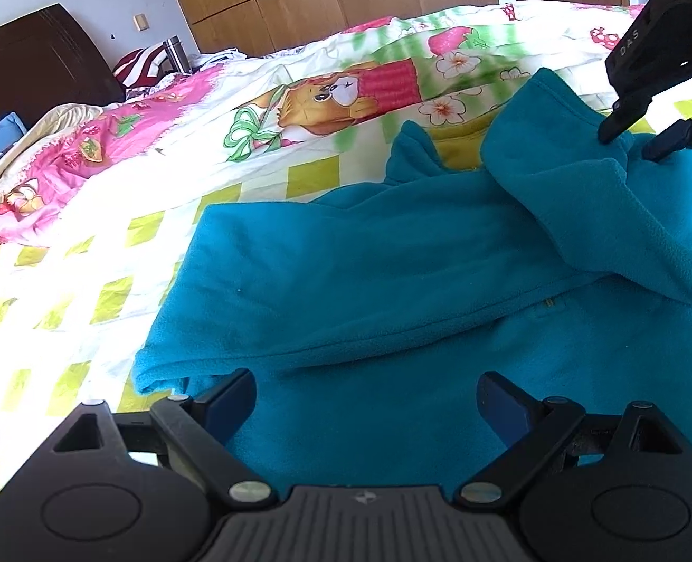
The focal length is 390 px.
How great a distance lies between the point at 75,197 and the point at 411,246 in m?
0.503

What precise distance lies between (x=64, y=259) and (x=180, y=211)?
0.614ft

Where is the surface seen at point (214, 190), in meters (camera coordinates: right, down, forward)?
(-0.151, -0.103, 0.426)

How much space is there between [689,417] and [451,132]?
1.001 ft

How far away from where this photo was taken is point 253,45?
6.010 ft

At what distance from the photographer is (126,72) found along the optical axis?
1.125 metres

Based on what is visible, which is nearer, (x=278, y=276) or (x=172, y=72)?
(x=278, y=276)

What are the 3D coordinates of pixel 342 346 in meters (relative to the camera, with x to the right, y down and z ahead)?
(-0.002, 0.034, 0.198)

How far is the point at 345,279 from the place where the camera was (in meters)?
0.243

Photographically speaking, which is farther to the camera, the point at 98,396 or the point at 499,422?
the point at 98,396

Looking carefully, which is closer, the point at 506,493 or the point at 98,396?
the point at 506,493

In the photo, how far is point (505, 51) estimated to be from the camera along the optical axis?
446mm

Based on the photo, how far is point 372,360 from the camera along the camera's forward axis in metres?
0.200

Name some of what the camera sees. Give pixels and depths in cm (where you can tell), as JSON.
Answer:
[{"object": "dark headboard", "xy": [18, 65]}, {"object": "steel flask", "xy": [176, 52], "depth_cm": 117.9}, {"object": "cartoon-print quilt", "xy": [307, 92], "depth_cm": 47.7}, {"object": "yellow-checked sheet", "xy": [70, 261], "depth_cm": 41.0}]

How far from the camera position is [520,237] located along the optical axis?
0.227 m

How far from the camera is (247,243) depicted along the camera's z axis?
0.277 meters

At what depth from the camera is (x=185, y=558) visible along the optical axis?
0.043 metres

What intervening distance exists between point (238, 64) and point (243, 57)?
0.564m
